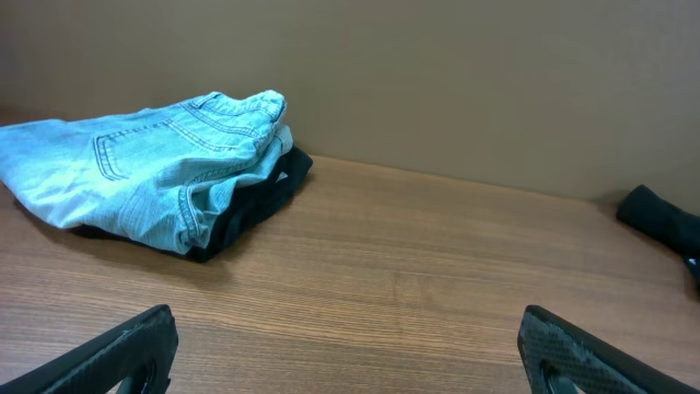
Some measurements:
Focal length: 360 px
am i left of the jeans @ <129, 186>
no
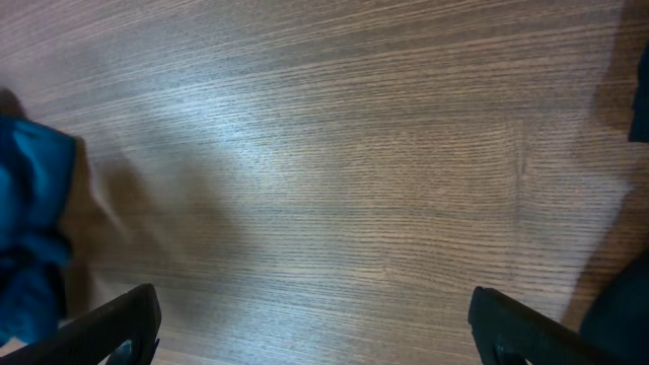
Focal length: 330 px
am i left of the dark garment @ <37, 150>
no
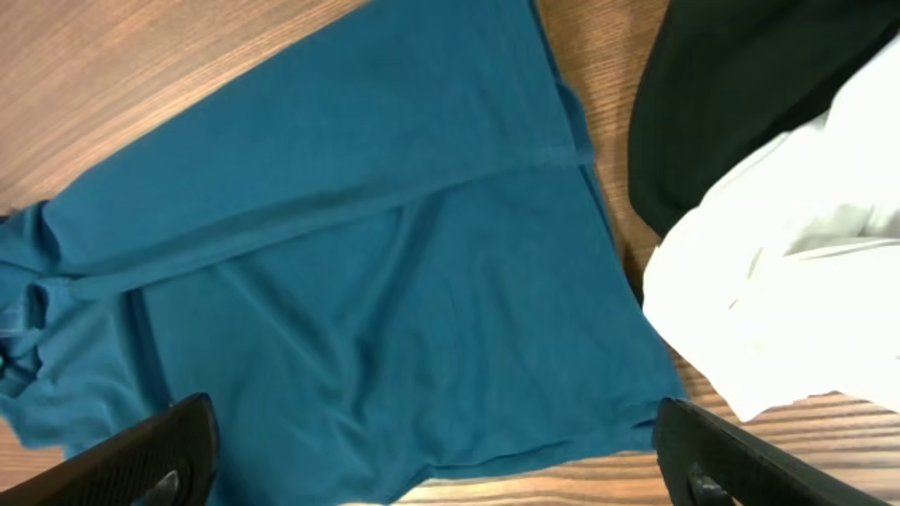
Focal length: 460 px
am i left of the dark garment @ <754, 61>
yes
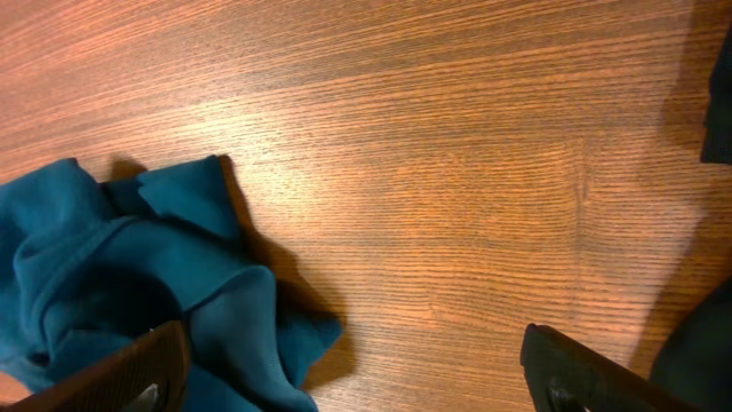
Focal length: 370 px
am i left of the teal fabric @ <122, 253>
no
